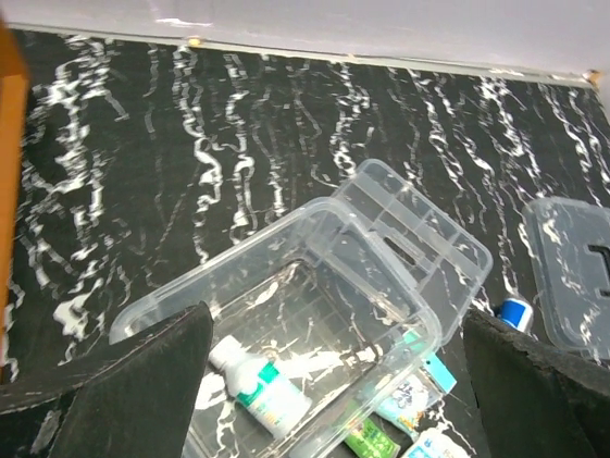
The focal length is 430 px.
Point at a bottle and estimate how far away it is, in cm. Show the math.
Pixel: (276, 403)
Edges: (216, 345), (297, 423)
Span in the image = sqrt((297 - 216)**2 + (423 - 345)**2) = 112 px
Real span ~ 9.9 cm
Depth = focal length * real span / span in the image = 430 * 9.9 / 112 = 38.0 cm
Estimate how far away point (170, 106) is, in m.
0.502
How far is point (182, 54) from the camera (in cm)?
53.7
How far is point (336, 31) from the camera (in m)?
0.608
